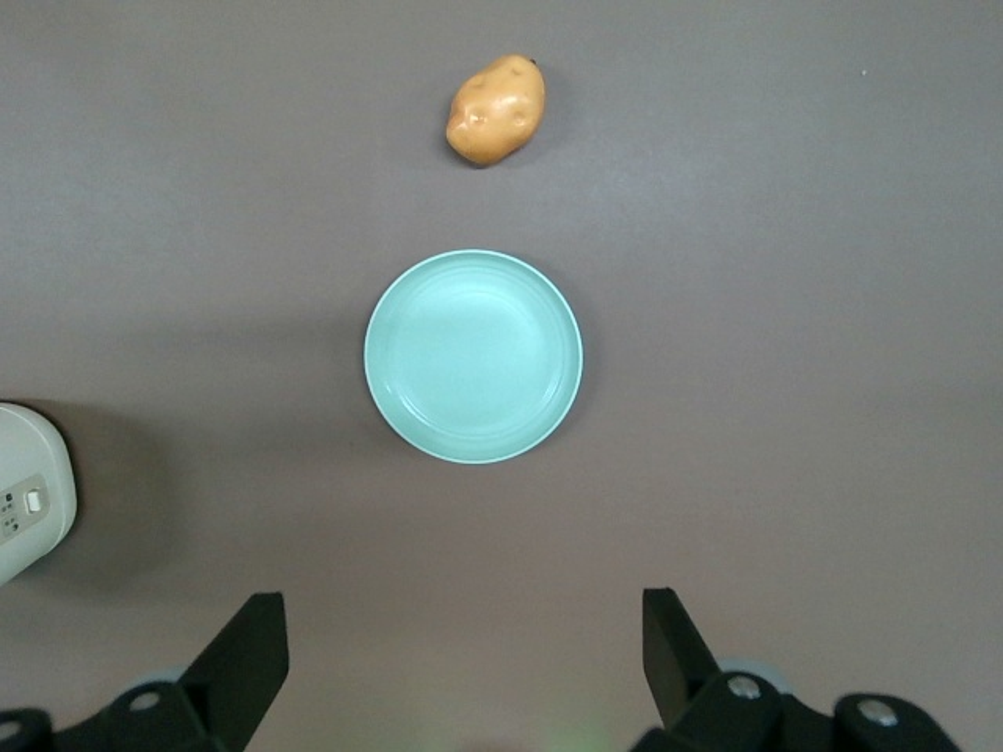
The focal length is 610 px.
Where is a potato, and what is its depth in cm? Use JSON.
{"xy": [497, 110], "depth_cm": 48.1}
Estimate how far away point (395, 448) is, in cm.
59.5
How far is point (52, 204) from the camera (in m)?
0.542
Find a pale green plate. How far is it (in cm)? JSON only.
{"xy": [474, 354], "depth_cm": 56.5}
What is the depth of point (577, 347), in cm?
55.5
